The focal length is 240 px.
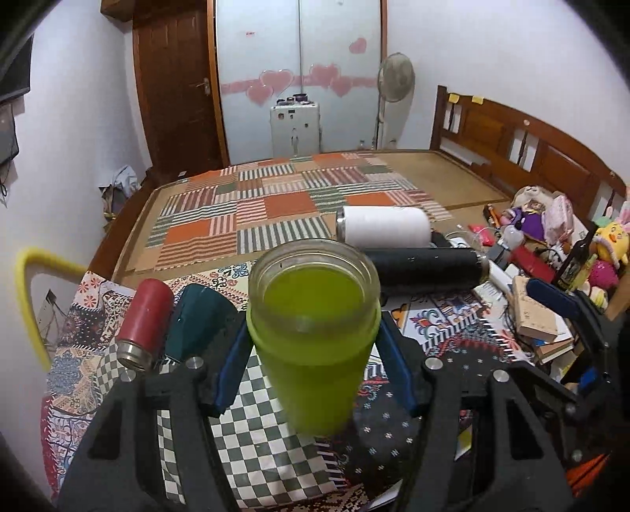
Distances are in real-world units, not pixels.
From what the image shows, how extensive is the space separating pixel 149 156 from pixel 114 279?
7.588 ft

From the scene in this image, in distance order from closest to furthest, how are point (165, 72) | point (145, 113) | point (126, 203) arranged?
point (126, 203)
point (165, 72)
point (145, 113)

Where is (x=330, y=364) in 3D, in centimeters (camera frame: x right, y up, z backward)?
(0.6, -4.3, -8.8)

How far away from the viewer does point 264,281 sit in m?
0.096

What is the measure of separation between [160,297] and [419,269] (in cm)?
34.0

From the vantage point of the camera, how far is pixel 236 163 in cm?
203.0

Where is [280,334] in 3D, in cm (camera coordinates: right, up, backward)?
(-1.2, -2.9, -8.3)

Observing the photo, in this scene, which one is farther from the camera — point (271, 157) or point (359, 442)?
point (271, 157)

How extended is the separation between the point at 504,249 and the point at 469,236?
174mm

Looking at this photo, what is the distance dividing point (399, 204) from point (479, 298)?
65.7 centimetres

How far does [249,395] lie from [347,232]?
0.239 meters

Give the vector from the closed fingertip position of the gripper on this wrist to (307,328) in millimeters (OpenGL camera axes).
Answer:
(-2, 9, 50)

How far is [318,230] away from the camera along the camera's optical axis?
2.533 ft

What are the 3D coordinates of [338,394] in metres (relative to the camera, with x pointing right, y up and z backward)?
(0.012, -0.074, -0.113)

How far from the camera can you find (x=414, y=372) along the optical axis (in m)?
0.073

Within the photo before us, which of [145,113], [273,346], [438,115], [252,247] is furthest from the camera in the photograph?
[145,113]

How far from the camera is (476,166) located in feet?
4.039

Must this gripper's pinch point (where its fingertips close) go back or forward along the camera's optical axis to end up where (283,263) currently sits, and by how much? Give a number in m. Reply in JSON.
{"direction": "back", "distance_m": 0.028}

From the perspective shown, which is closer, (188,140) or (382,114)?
(382,114)

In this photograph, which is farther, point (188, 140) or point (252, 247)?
point (188, 140)

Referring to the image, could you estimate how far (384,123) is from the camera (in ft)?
6.672

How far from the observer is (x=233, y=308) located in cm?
26.2

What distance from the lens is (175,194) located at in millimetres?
1047

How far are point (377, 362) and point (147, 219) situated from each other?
1074 mm

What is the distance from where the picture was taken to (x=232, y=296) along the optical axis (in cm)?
33.6

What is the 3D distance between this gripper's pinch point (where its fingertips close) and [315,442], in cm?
15.4

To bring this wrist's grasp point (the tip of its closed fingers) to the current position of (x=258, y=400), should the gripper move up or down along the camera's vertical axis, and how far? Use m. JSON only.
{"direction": "down", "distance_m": 0.120}
